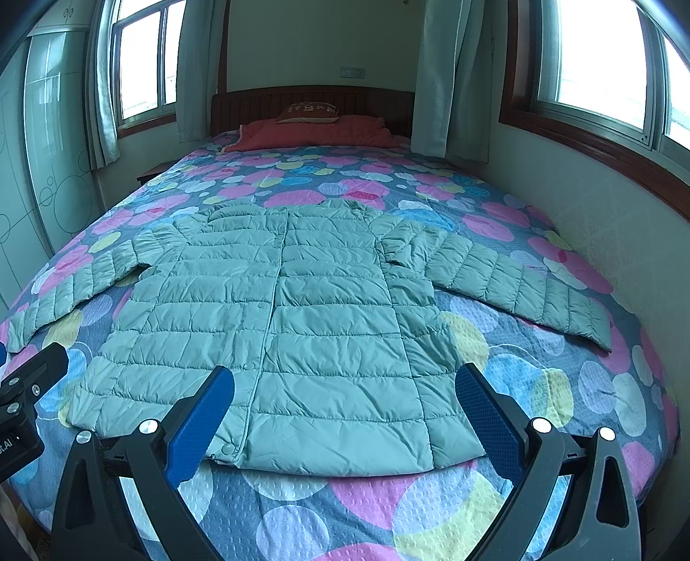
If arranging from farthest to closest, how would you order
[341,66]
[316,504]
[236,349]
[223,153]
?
[341,66], [223,153], [236,349], [316,504]

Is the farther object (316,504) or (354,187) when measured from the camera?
(354,187)

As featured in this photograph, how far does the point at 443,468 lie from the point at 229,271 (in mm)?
361

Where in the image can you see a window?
[608, 61]

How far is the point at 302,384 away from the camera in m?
0.24

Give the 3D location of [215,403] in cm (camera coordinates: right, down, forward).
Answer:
(-4.9, 4.5, 8.6)

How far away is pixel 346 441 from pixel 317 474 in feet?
0.12

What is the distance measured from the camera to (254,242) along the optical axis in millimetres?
451

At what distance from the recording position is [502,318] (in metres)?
0.34

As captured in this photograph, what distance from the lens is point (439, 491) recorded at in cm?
16.6

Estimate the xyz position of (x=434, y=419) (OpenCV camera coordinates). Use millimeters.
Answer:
(83, 127, 217)

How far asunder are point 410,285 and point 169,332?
0.32 metres

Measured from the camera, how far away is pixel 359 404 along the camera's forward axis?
0.23 m

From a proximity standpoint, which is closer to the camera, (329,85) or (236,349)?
(236,349)

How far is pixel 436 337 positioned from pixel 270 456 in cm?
21.4

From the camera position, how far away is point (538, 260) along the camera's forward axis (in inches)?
18.33

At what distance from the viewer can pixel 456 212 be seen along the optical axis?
633mm

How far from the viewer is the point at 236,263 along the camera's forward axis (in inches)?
15.30
